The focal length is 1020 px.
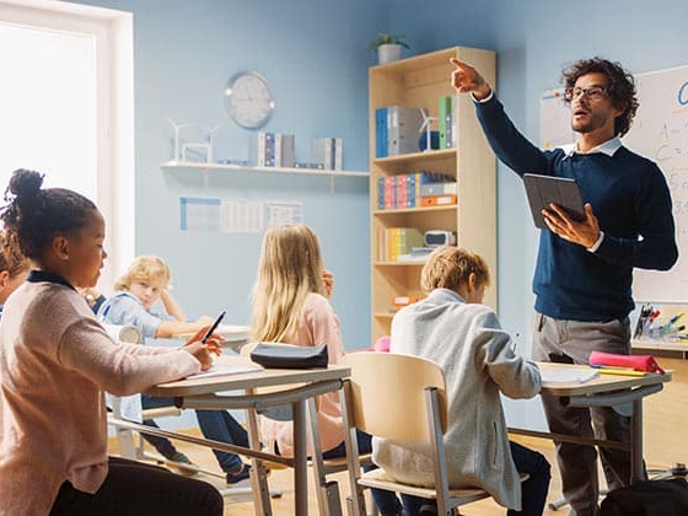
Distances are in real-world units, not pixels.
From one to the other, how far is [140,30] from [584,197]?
3458mm

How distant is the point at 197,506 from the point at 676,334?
3262mm

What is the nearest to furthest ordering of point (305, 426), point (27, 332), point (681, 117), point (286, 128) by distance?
point (27, 332)
point (305, 426)
point (681, 117)
point (286, 128)

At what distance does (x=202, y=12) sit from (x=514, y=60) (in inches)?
74.5

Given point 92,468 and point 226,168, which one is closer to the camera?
point 92,468

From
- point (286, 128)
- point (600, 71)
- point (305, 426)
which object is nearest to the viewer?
point (305, 426)

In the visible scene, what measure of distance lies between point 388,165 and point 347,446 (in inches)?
160

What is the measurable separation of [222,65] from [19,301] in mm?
4261

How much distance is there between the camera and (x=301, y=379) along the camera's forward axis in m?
2.45

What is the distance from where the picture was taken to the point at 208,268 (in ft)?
20.3

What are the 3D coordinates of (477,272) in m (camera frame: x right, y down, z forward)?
(0.37, 0.04, 2.89)

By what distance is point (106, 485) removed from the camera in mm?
2178

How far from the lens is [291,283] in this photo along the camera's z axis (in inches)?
131

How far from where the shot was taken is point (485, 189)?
6194 mm

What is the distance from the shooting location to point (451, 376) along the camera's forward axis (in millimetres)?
2656

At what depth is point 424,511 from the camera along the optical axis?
9.33 feet

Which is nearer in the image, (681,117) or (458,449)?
(458,449)

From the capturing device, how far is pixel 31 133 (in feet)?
19.0

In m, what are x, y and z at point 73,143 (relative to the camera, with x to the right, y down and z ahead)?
(-1.59, -0.67, 5.94)

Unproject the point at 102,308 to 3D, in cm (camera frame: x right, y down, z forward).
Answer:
(-109, 23, 458)

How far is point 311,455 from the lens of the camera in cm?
311

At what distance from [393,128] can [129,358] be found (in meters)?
4.64
